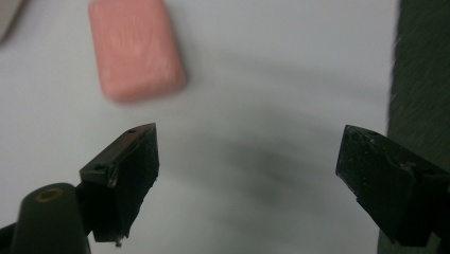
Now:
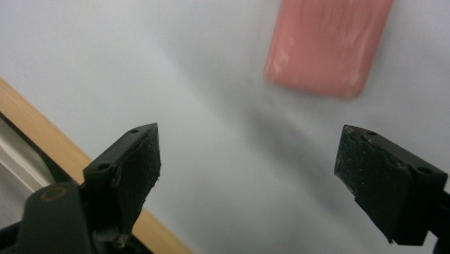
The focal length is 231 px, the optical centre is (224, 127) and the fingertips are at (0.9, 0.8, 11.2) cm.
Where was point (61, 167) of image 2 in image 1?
out of view
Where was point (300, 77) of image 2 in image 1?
[125, 79]
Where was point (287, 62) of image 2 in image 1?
[109, 74]
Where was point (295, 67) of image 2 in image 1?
[117, 73]
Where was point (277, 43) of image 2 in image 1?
[99, 66]
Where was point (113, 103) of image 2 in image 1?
out of view
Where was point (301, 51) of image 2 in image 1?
[116, 62]
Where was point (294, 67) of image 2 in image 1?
[116, 74]
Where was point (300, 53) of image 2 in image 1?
[116, 63]
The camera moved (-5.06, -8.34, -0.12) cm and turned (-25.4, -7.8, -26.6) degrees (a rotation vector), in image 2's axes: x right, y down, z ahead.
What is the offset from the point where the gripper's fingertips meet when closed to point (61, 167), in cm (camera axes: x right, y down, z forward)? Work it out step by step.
In image 1: out of view, so can't triangulate
Depth ≈ 19.5 cm
Right of the camera = (x - centre x) × depth / focal length = (61 - 224) × 19.5 / 231 = -13.8 cm
Down from the camera = (y - centre y) × depth / focal length = (167 - 127) × 19.5 / 231 = 3.4 cm
From the fingertips = (right, down, depth) - fingertips = (-13.8, 3.4, 19.5) - (0.9, 0.8, 11.2) = (-14.7, 2.6, 8.3) cm
Would the fingertips close on that exact spot? no
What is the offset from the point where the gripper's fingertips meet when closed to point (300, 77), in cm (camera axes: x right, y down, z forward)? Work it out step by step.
In image 1: (125, 79)
Lens distortion: small
With the camera's turn undone = (125, 79) rotated by (25.4, 7.8, 26.6) degrees = (204, -84)
Disparity in y = -84 - 77 = -161 px
Pixels from centre = -84 - 127 = -211 px
Depth = (focal length × move down - pixels from centre × move ahead) / disparity = (231 × (-8.34) - (-211) × (-0.12)) / (-161) = (-1926.54 - 25.32) / (-161) = -1951.86 / (-161) = 12.1 cm
Right of the camera = (x - centre x) × depth / focal length = (300 - 224) × 12.1 / 231 = 4.0 cm
Down from the camera = (y - centre y) × depth / focal length = (77 - 127) × 12.1 / 231 = -2.6 cm
From the fingertips = (right, down, depth) - fingertips = (4.0, -2.6, 12.1) - (0.9, 0.8, 11.2) = (3.1, -3.4, 0.9) cm
Would the fingertips close on that exact spot? no
